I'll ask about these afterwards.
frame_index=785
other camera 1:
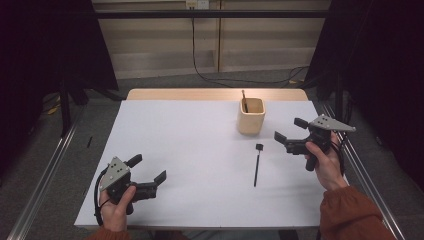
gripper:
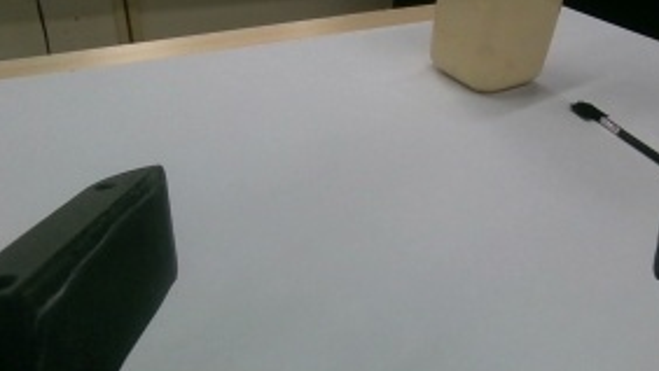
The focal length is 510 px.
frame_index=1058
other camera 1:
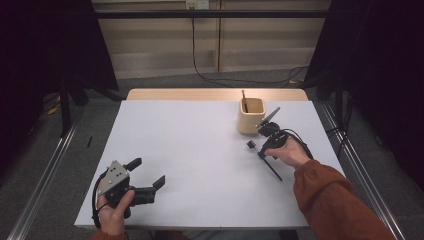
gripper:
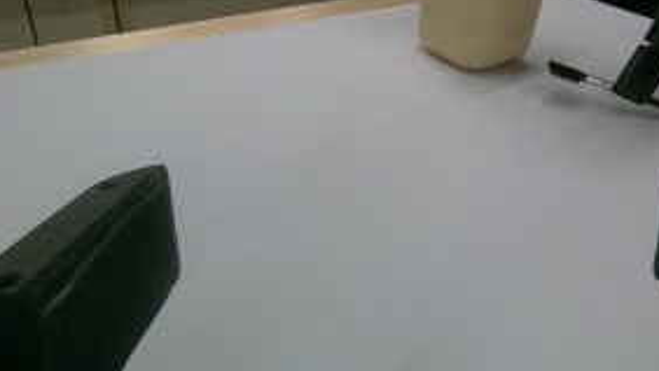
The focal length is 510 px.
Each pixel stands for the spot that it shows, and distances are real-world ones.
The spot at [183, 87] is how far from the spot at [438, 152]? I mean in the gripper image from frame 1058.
19.5cm.
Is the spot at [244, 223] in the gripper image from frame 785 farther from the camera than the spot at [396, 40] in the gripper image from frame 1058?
No.
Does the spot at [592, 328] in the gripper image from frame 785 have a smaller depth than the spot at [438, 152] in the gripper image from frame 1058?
Yes.
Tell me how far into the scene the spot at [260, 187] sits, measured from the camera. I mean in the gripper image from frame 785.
29.9cm.
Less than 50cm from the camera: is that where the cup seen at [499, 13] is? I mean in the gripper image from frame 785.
Yes.
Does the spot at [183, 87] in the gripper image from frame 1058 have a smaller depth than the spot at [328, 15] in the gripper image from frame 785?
Yes.
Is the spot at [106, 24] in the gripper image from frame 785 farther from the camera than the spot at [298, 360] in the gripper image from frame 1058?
Yes.
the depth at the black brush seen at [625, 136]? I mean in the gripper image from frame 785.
37.0cm.
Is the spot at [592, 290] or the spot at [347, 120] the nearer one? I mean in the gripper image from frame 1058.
The spot at [592, 290].
